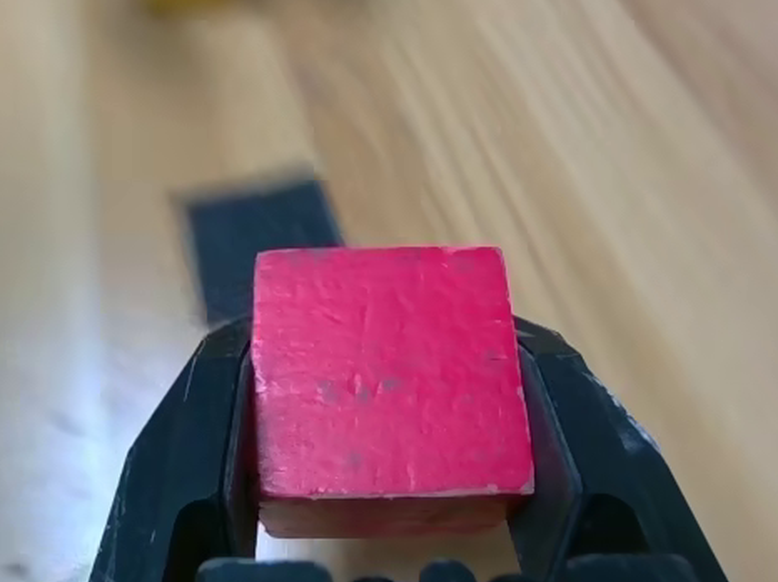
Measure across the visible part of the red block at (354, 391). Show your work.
Physical size ≈ 4.1 cm
Opposite edges: (256, 396), (519, 383)
Size in the image = √((519 − 256)² + (396 − 383)²) = 263 px
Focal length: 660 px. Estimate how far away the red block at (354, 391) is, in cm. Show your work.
Depth = focal length × physical size / size in the image = 660 × 4.1 / 263 = 10.3 cm
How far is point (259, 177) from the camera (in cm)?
22.4
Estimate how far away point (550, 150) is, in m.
0.226
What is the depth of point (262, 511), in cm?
10.3
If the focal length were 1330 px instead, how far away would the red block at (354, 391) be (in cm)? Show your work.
Depth = focal length × physical size / size in the image = 1330 × 4.1 / 263 = 20.7 cm
